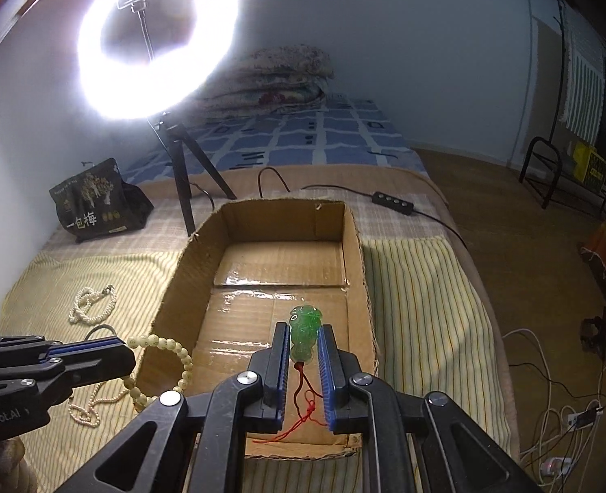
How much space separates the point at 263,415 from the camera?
0.063m

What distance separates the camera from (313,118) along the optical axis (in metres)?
0.896

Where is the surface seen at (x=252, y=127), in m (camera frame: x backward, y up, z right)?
(-0.859, 0.452, -0.187)

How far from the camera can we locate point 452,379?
184 mm

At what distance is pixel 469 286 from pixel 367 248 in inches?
5.60

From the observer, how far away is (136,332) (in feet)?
0.801

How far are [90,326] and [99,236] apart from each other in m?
0.244

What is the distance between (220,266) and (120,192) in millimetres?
261

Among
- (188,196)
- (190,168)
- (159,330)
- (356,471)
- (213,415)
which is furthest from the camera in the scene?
(190,168)

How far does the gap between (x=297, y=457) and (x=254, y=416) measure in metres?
0.085

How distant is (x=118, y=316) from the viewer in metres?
0.261

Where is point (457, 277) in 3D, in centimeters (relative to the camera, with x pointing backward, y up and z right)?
(-26.8, -3.5, 19.2)

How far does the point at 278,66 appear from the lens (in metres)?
0.814

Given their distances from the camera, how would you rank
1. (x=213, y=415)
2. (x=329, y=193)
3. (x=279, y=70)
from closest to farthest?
(x=213, y=415) → (x=329, y=193) → (x=279, y=70)

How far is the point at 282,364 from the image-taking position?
0.286ft

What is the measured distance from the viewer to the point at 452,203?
101.1cm

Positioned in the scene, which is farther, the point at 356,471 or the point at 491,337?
the point at 491,337

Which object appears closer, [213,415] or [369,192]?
[213,415]

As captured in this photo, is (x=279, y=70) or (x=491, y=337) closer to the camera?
(x=491, y=337)

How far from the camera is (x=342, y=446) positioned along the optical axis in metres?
0.146

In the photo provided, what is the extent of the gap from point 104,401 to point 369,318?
0.981 ft

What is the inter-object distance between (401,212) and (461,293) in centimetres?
17.1

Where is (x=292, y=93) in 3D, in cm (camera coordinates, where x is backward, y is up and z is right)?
(-92.6, 65.3, -4.4)
